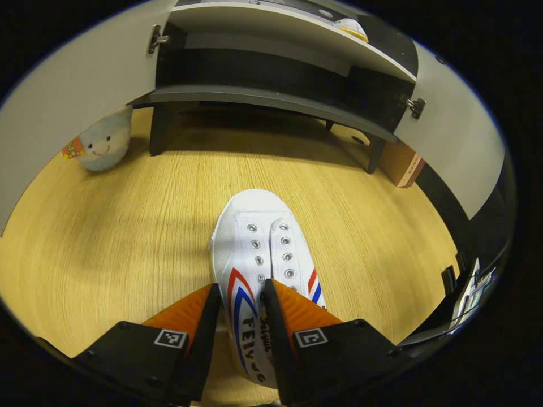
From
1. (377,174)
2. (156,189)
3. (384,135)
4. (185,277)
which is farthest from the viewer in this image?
(377,174)

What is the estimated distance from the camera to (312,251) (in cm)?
22.3

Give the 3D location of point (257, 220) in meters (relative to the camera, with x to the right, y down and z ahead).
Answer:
(-0.013, 0.018, 0.173)

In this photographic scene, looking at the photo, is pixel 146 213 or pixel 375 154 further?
pixel 375 154

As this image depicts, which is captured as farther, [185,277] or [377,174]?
[377,174]

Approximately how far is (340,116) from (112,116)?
14.31 inches

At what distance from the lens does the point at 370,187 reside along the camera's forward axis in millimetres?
376

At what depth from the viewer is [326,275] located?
20.5 cm

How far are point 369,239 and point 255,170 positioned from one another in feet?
0.77

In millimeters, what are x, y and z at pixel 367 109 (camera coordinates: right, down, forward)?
(292, -300, 406)

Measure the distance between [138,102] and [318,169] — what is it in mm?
351

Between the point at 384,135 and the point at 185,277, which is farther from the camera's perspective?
the point at 384,135

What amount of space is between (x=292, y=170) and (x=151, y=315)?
33.1 centimetres

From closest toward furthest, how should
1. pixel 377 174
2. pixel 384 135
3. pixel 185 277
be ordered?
pixel 185 277, pixel 384 135, pixel 377 174

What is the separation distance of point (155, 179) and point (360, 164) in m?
0.48

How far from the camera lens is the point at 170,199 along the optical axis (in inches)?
8.72

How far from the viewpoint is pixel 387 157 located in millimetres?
439

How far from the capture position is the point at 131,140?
28.9 centimetres

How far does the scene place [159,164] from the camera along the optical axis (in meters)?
0.26

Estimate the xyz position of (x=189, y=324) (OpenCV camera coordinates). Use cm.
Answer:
(-4.3, 8.0, 7.4)

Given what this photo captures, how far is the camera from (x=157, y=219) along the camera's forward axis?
196mm

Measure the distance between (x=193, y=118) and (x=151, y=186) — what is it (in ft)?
0.93

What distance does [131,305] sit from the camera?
116 mm
